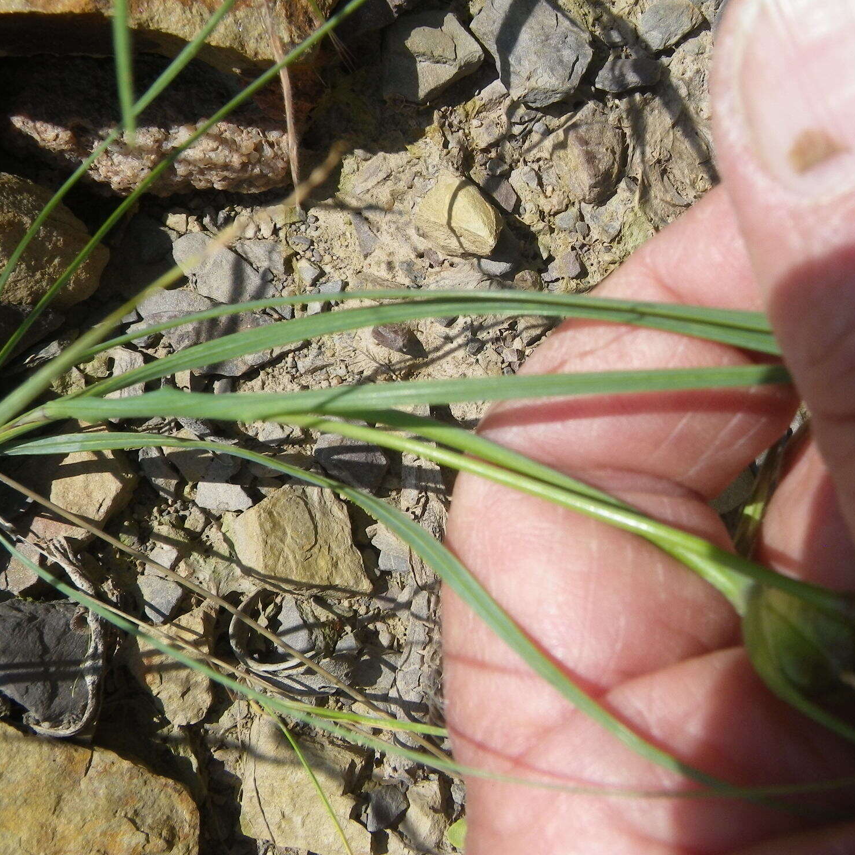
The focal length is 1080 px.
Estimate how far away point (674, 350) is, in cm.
8.6
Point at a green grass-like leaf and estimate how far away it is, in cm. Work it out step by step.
Location: (403, 396)
Edge pixels: (35, 414), (784, 372)
Size in the image = √((784 - 35)² + (414 - 372)²) = 750 px
True size ≈ 4.7 cm
Depth = focal length · true size / size in the image = 1080 · 4.7 / 750 = 6.8 cm
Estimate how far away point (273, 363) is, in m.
0.10
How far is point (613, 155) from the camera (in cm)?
10.1
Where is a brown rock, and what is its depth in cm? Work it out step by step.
Location: (169, 122)
Edge pixels: (5, 106), (288, 153)
Size in the image = √((288 - 5)² + (153 - 106)²) = 287 px
True size ≈ 2.5 cm
Depth = focal length · true size / size in the image = 1080 · 2.5 / 287 = 9.4 cm
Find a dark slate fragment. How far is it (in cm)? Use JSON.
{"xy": [37, 658], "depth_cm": 8.8}
